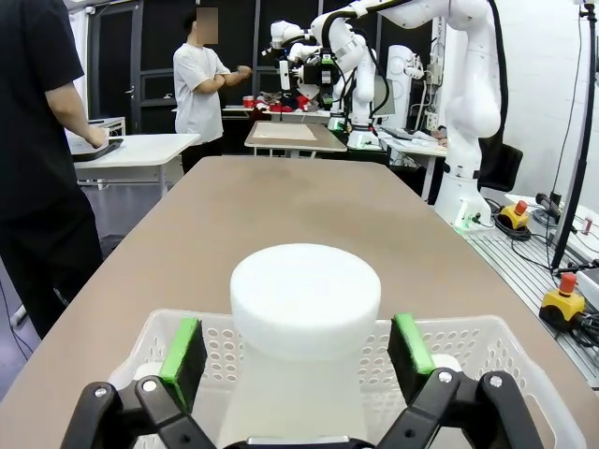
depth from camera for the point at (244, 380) Somewhere near 12.3 cm.
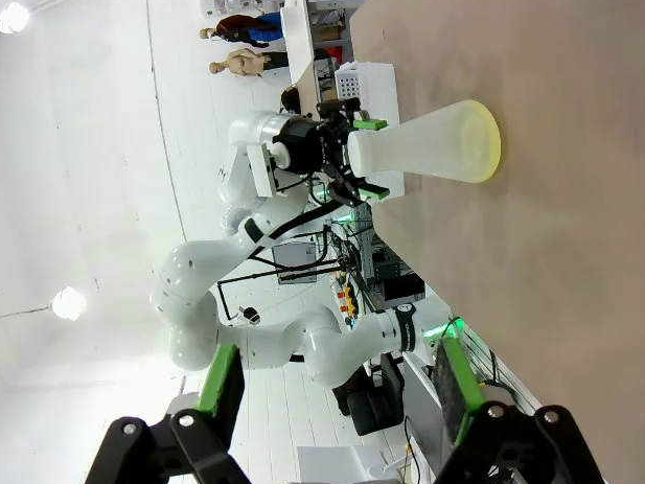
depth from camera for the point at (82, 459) Somewhere near 242.1 cm.
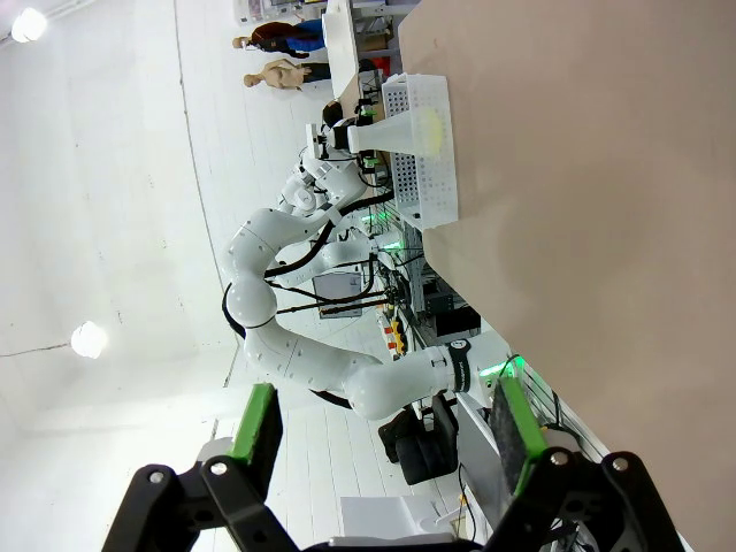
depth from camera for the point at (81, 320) Somewhere near 408.5 cm.
